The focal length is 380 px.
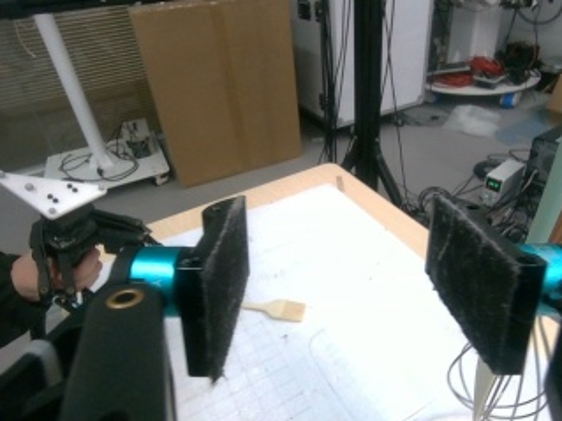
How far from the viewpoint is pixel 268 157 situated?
7.338 feet

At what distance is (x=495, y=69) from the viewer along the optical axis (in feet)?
8.445

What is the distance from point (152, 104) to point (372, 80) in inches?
64.58

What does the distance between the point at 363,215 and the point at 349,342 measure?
0.900 feet

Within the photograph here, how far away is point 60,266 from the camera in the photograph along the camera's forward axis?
402 millimetres

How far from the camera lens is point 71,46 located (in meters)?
2.214

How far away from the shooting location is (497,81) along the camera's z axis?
2.572 meters

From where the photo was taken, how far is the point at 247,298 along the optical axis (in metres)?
0.565

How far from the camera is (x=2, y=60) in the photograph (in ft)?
7.130

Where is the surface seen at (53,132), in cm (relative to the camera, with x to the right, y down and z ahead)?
(-141.8, -48.5, 245.6)

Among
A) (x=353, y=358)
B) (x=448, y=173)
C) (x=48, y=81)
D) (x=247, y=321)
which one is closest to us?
(x=353, y=358)

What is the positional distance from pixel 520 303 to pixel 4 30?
2.732 m

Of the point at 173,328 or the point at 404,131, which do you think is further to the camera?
the point at 404,131

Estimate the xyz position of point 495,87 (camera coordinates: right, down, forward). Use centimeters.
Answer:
(147.4, -84.6, 253.9)

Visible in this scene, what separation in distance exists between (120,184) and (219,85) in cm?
74.6

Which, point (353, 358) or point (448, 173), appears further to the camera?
point (448, 173)

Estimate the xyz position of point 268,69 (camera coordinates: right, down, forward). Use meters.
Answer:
(-0.061, -0.730, 1.987)

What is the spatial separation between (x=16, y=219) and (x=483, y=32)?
3214mm

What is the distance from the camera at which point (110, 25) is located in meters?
2.252

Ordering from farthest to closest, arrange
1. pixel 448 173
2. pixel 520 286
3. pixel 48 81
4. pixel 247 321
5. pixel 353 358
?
1. pixel 48 81
2. pixel 448 173
3. pixel 247 321
4. pixel 353 358
5. pixel 520 286

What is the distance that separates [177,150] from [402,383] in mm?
1801

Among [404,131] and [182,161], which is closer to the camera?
[182,161]

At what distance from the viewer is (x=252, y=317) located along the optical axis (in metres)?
0.533
